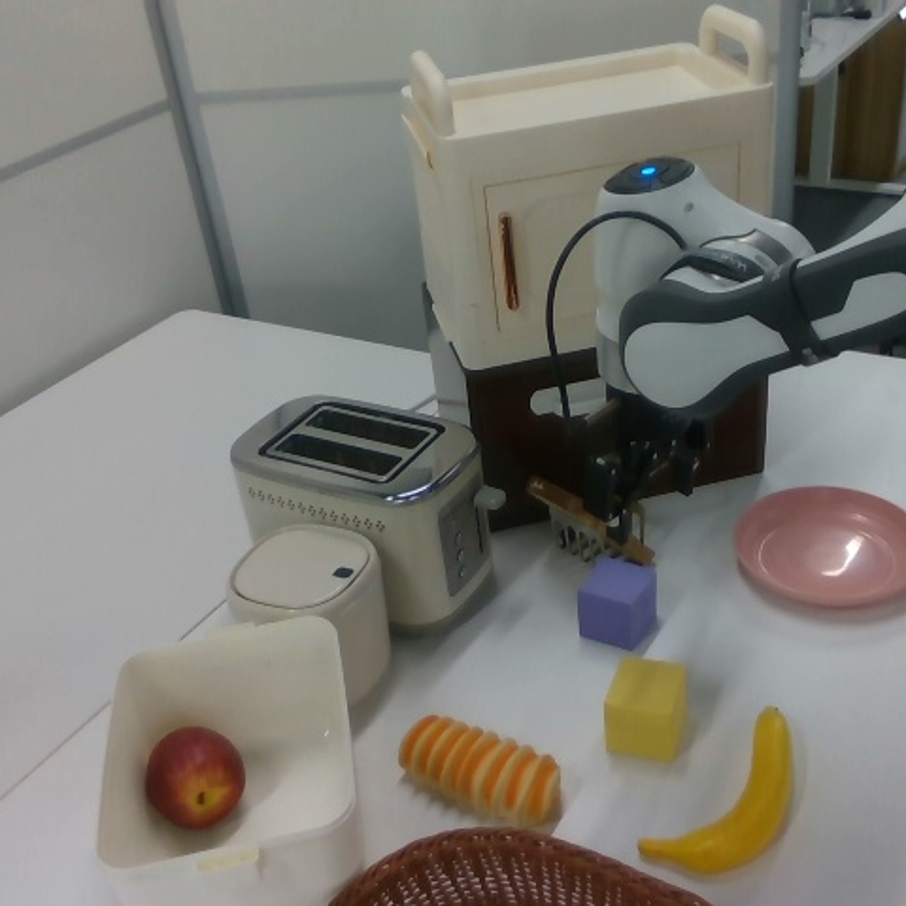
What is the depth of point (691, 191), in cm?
83.9
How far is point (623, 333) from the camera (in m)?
0.807
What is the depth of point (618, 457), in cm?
99.1
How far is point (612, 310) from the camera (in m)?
0.909
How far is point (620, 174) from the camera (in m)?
0.867
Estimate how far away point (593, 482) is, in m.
0.995
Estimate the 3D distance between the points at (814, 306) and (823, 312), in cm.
0.7
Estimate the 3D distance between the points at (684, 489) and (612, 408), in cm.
15.6
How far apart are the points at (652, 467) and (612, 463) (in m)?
0.041
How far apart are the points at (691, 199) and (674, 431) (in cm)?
21.5
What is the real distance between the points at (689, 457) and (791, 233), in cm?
26.8
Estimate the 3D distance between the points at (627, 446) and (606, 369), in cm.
7.8
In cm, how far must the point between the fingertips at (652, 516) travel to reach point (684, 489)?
4.4
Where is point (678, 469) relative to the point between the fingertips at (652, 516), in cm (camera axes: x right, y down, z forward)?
2.6, -4.4, 0.8
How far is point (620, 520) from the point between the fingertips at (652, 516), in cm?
6.0
